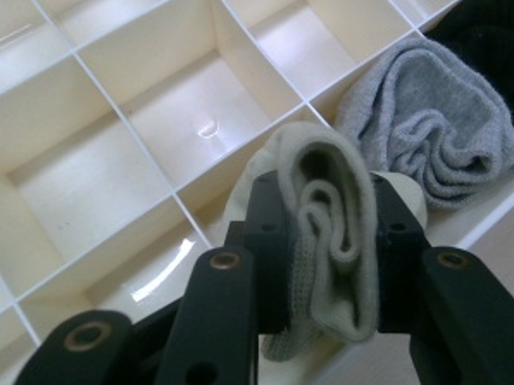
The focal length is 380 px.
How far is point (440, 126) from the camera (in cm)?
12.7
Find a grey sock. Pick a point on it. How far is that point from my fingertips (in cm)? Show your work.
Where the fingertips would meet: at (315, 202), depth ≈ 11.4 cm
Grey sock: at (423, 119), depth ≈ 12.8 cm
Ahead = object depth − fingertip depth = 12.8 − 11.4 = 1.4 cm
Right of the fingertips ≈ 3.9 cm
Down from the fingertips ≈ -2.7 cm
Straight-line distance = √(ahead² + right² + down²) = √(1.4² + 3.9² + (-2.7)²) = 4.9 cm
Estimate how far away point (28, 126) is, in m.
0.148
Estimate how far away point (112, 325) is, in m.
0.059
